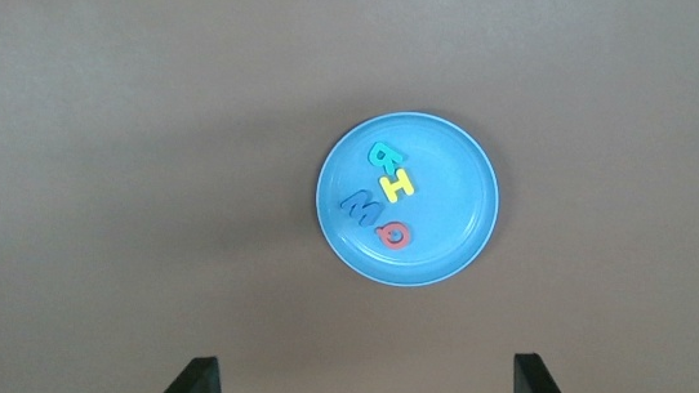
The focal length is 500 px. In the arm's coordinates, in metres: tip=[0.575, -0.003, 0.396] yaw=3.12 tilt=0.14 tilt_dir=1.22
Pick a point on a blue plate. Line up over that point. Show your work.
Blue plate: pixel (408, 190)
Where the gripper would land: (403, 146)
Offset right in the picture ~ 0.004 m
Offset up in the picture ~ -0.048 m
Picture right, in the arm's axes = (cos(yaw), sin(yaw)) = (cos(3.12), sin(3.12)) = (-1.000, 0.022)
Picture up, in the arm's axes = (-sin(yaw), cos(yaw)) = (-0.022, -1.000)
Move = offset right * picture right + offset up * picture up = 0.004 * (-1.000, 0.022) + (-0.048) * (-0.022, -1.000) = (-0.003, 0.048) m
New position = tip + move = (0.575, -0.003) + (-0.003, 0.048) = (0.572, 0.045) m
Distance to move = sqrt((-0.003)**2 + 0.048**2) = 0.048 m
Lined up already (within 0.02 m)? 0.048 >= 0.02, so no
